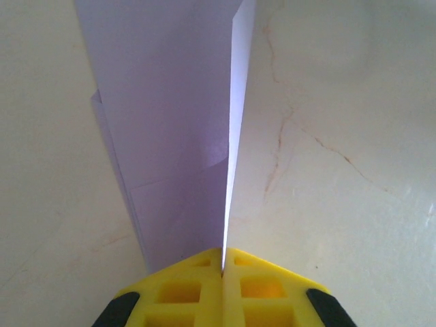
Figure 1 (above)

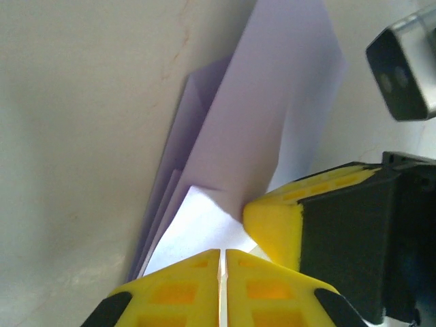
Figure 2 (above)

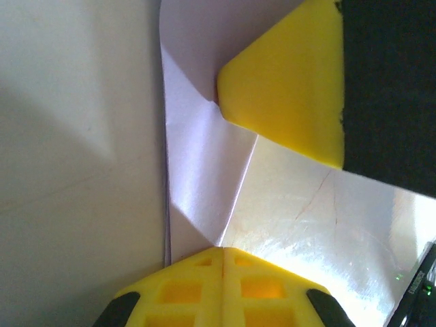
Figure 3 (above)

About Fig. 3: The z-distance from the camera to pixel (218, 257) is 8 centimeters.
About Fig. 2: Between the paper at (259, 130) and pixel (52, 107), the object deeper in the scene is the paper at (259, 130).
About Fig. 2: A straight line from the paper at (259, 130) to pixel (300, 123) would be 3 centimeters long.
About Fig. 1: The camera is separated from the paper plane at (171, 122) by 12 centimeters.
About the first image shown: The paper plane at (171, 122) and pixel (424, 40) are 16 centimeters apart.
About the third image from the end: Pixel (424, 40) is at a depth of 16 centimeters.
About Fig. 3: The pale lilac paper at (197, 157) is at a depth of 8 centimeters.
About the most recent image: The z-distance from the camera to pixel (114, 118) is 6 centimeters.
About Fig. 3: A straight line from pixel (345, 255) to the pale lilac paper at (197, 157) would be 14 centimeters long.
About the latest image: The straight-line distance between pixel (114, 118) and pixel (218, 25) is 4 centimeters.
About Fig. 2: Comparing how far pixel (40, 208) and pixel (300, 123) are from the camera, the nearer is pixel (40, 208).
